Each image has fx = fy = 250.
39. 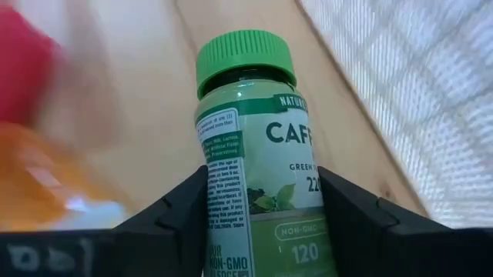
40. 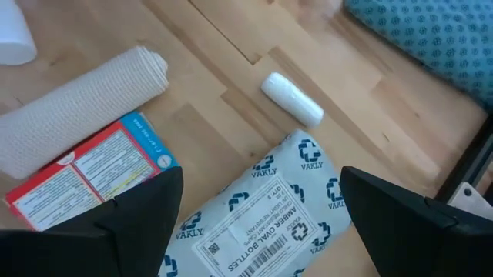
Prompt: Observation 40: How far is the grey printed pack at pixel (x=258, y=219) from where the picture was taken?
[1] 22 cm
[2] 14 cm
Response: [1]

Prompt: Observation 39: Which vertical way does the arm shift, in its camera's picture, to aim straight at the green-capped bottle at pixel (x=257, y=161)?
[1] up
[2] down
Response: [1]

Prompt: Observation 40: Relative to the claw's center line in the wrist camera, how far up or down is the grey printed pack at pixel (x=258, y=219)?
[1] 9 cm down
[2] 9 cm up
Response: [1]

